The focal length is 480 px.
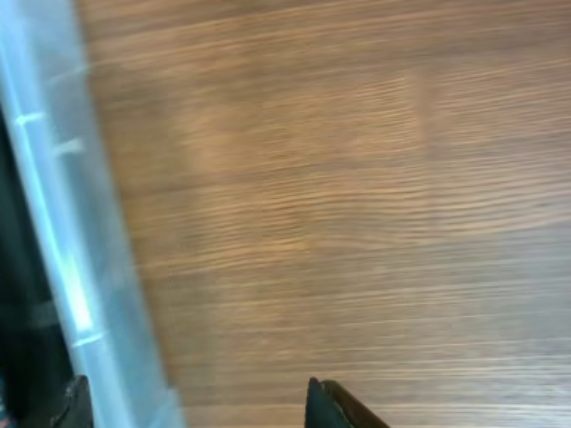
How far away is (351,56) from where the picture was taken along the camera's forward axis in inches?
11.56

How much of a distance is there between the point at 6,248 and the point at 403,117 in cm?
23.2

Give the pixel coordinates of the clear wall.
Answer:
(62, 256)

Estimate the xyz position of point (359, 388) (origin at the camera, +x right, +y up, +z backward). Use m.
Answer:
(0.043, -0.104, -0.293)

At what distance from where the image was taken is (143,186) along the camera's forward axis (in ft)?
0.952

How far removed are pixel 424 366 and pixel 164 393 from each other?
157 millimetres

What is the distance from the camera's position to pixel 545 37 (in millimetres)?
296

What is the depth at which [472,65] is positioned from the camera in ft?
0.968

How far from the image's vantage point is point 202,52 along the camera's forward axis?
292 mm

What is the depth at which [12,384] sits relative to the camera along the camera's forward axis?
0.227 metres

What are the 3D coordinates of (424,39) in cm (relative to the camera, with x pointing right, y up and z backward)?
(7.9, 10.1, -29.5)

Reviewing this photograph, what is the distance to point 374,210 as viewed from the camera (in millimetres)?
293

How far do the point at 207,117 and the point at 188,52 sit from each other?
0.138ft

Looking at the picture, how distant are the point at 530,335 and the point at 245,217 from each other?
6.95 inches

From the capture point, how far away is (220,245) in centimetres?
29.1
